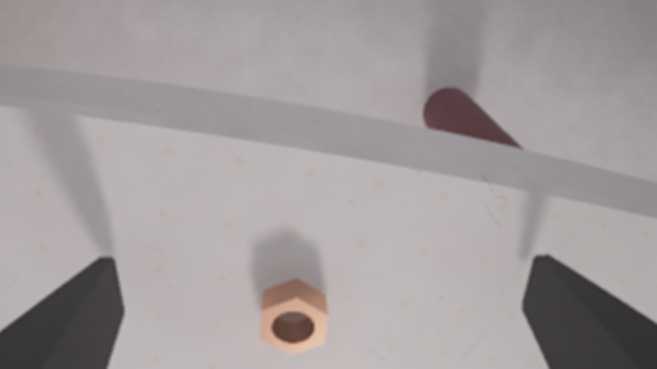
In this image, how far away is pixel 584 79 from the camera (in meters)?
0.87

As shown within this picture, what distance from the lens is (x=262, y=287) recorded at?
132 mm

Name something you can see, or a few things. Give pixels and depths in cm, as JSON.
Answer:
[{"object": "nut", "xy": [300, 329], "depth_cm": 13.4}]

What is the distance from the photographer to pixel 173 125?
113mm

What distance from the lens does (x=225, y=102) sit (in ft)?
0.42

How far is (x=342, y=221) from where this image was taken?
12.5 cm

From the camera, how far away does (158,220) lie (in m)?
0.12

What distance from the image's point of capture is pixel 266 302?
12.7 centimetres

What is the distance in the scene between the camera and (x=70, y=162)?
0.375 ft
